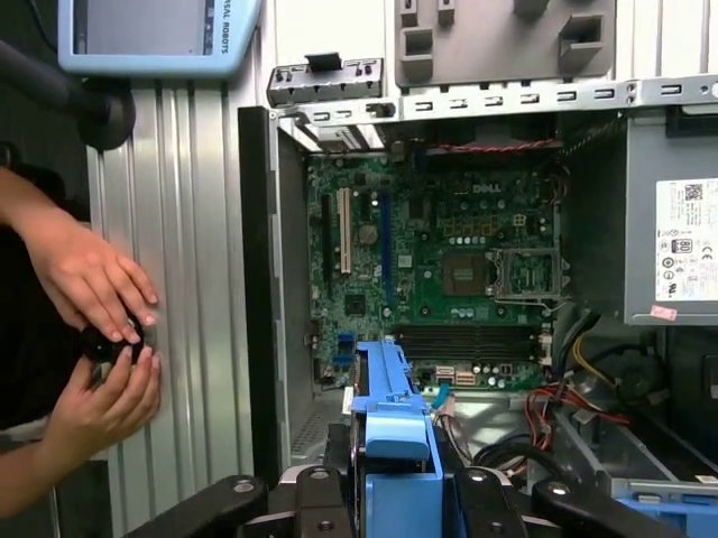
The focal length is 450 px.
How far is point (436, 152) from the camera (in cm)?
30.2
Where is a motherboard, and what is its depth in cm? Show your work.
Pixel: (438, 257)
Edge pixels: (310, 272), (562, 272)
Apparent span = 562 - 310 = 252 px
Physical span: about 24.6 cm
Distance from the camera = focal length * physical span / apparent span = 450 * 24.6 / 252 = 43.9 cm
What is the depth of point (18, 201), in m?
0.508
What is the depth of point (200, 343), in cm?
51.6
